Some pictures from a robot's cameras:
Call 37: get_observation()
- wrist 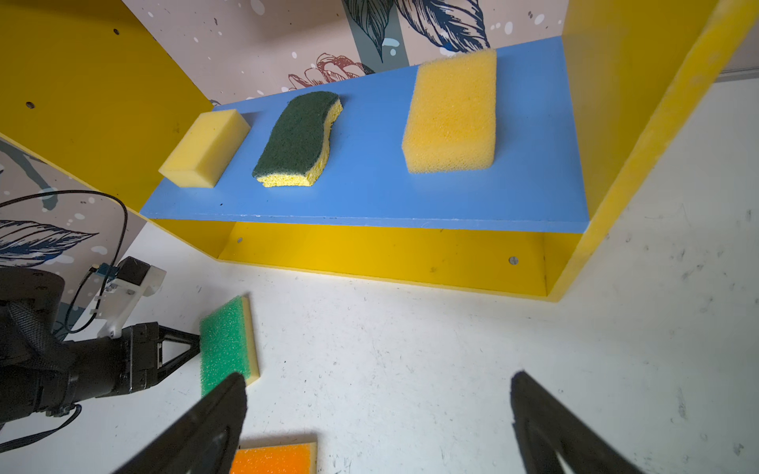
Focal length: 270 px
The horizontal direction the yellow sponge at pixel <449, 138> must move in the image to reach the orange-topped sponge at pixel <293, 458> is left.
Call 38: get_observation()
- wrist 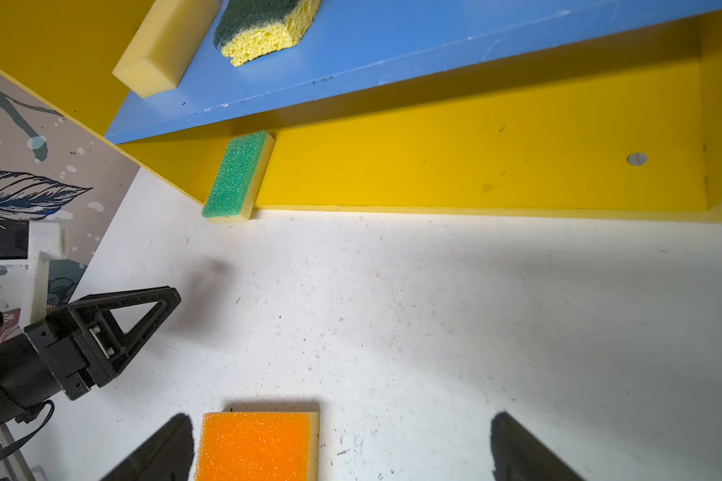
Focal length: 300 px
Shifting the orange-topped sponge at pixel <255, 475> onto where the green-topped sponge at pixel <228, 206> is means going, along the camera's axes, 7 centimeters left, 22 centimeters up and 13 centimeters forward.
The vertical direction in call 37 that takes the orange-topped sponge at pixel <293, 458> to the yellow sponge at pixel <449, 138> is up.
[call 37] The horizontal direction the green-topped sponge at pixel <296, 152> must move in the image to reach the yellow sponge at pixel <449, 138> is right.
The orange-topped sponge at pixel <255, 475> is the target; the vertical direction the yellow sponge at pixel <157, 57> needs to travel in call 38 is down.
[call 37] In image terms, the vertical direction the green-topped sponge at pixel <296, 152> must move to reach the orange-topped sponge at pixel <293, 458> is down.
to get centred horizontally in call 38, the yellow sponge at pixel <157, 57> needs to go right.
